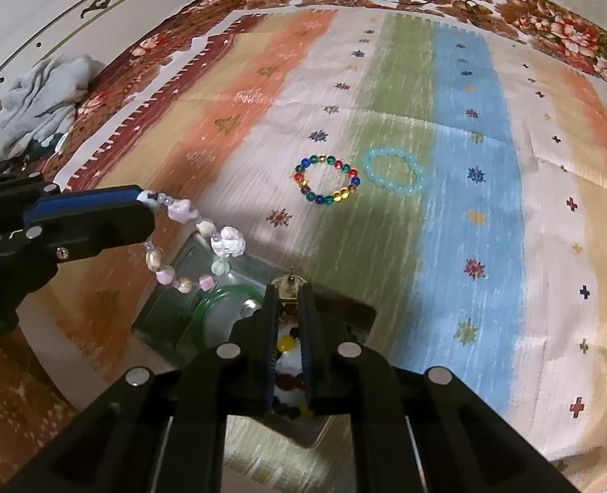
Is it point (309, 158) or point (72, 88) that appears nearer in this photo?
point (309, 158)

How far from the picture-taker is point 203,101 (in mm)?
400

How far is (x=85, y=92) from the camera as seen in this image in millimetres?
479

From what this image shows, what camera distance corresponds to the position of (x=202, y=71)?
0.453 metres

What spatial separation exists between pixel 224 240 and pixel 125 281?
0.665 ft

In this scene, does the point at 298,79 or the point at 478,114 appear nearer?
the point at 478,114

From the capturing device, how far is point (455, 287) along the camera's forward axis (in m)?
0.226

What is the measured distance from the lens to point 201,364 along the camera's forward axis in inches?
2.89

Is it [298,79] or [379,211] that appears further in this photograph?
[298,79]

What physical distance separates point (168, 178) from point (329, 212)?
0.661 feet

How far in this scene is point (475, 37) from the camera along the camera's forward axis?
42.2 centimetres

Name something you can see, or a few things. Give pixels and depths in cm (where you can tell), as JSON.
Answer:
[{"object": "shiny metal tray", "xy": [166, 311], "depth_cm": 19.6}, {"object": "dark red bead bracelet", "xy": [290, 380]}, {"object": "green bangle", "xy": [222, 294]}, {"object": "pastel pink-and-white bead bracelet", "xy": [195, 250]}]

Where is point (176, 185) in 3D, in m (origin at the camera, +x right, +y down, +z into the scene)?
(-0.148, -0.069, 0.314)

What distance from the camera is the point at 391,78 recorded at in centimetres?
37.1

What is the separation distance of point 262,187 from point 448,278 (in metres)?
0.204

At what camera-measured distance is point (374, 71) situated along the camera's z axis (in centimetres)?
38.2

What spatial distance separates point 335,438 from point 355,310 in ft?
0.362

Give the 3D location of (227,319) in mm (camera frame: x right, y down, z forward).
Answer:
(-62, 60, 229)
